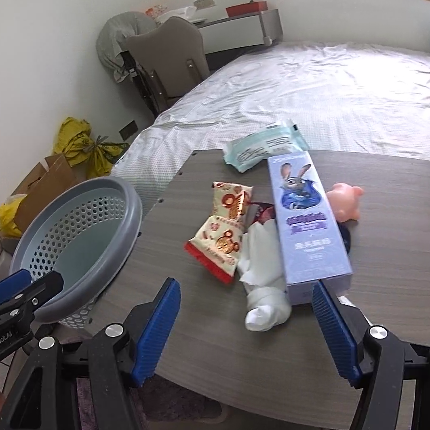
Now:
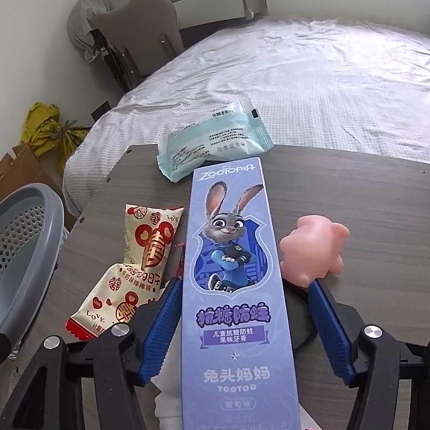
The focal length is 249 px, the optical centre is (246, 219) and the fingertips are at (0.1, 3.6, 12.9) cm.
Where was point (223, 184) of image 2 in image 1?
[289, 164]
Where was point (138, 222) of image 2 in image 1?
[224, 192]
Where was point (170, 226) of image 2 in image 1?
[247, 194]
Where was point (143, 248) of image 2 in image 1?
[228, 209]
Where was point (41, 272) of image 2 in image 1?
[127, 237]
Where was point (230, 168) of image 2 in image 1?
[291, 156]
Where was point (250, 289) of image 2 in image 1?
[313, 207]
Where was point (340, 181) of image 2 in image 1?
[356, 170]
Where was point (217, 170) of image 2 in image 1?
[283, 157]
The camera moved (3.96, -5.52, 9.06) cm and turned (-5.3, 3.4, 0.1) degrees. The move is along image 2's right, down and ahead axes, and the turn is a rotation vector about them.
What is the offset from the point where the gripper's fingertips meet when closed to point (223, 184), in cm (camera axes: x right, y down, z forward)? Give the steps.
In image 1: (289, 164)
Lens distortion: small
With the camera's turn undone = (289, 164) rotated by (5.3, -3.4, -0.1) degrees = (275, 140)
Parallax in x = 275 - 223 = 52 px
Pixels from centre = 275 - 246 = 29 px
Depth = (focal length * move right - pixels from centre * move ahead) / parallax = (249 * 3.96 - 29 * 9.06) / 52 = (986.04 - 262.74) / 52 = 723.3 / 52 = 13.9 cm
Right of the camera = (x - centre x) * depth / focal length = (223 - 246) * 13.9 / 249 = -1.3 cm
Down from the camera = (y - centre y) * depth / focal length = (184 - 219) * 13.9 / 249 = -2.0 cm
Offset = (right, down, depth) - fingertips = (-1.3, -2.0, 13.9) - (0.1, 3.6, 12.9) = (-1.4, -5.6, 1.0) cm
Would the fingertips close on that exact spot? no
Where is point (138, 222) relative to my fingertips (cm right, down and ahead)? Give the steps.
In image 1: (224, 192)
Lens distortion: too large to triangulate
Estimated depth: about 16.9 cm
Right of the camera: about -7.9 cm
Down from the camera: about 0.3 cm
Offset = (right, down, depth) - fingertips = (-7.9, 0.3, 16.9) - (0.1, 3.6, 12.9) = (-8.0, -3.3, 4.0) cm
Would the fingertips close on that exact spot? no
